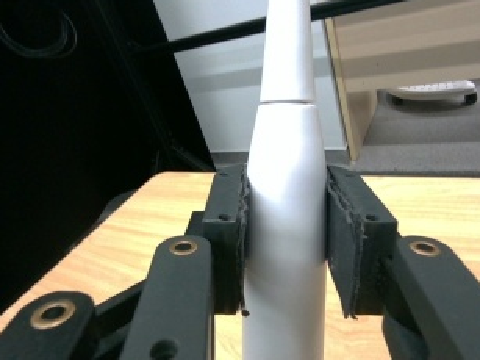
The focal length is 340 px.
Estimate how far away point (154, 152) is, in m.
1.516
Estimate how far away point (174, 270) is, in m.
0.063
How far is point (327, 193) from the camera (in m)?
0.097
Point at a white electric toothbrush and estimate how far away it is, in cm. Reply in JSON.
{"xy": [285, 271], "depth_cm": 9.2}
